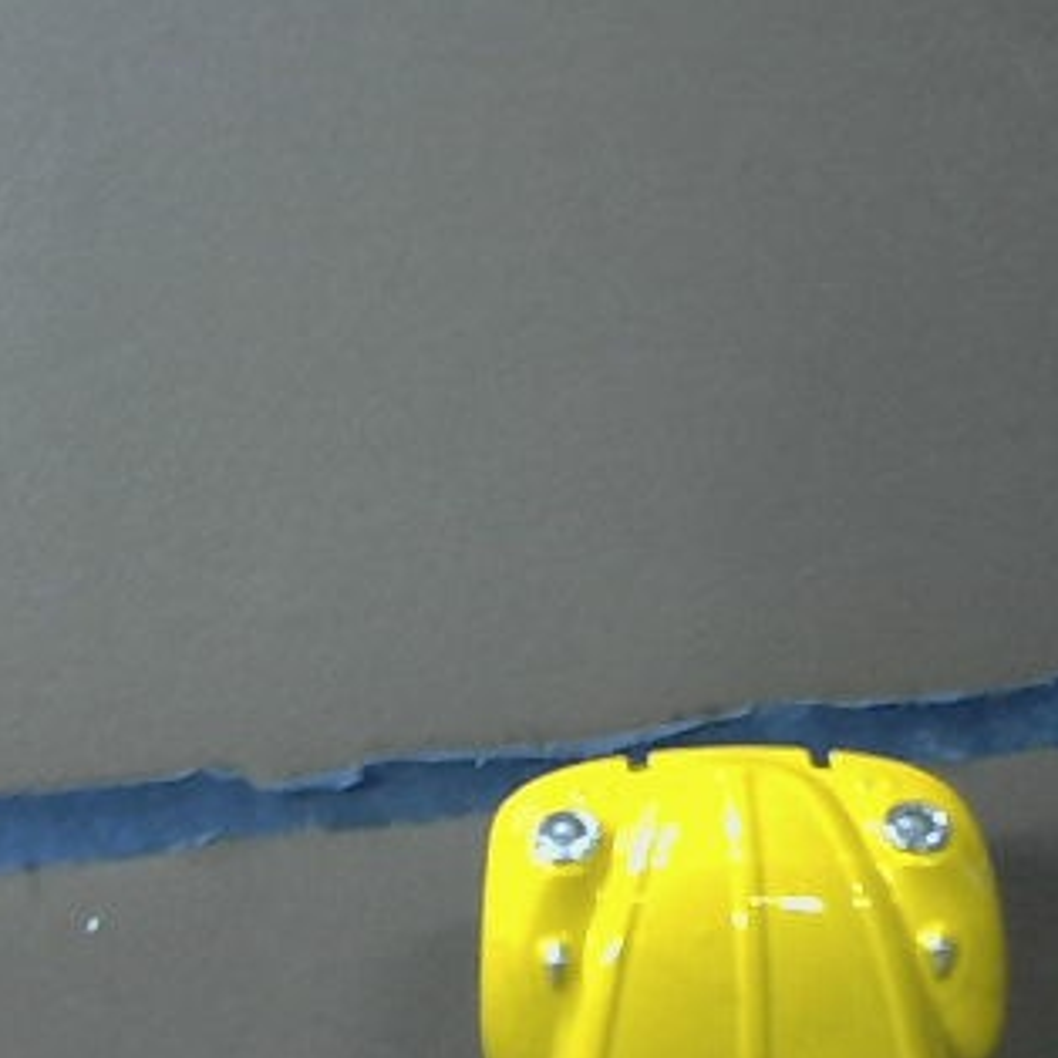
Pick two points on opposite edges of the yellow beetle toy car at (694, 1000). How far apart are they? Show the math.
True span ~ 4.8 cm
Edge pixels: (480, 1000), (1002, 1000)
Apparent span = 1002 - 480 = 522 px
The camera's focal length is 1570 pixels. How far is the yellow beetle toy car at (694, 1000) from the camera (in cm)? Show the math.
Distance = focal length * true span / apparent span = 1570 * 4.8 / 522 = 14.4 cm
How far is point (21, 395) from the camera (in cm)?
20.3
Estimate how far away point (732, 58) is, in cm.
20.8
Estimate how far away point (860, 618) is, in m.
0.198
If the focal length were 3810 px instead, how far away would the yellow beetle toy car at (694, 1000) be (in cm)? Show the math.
Distance = focal length * true span / apparent span = 3810 * 4.8 / 522 = 35.0 cm
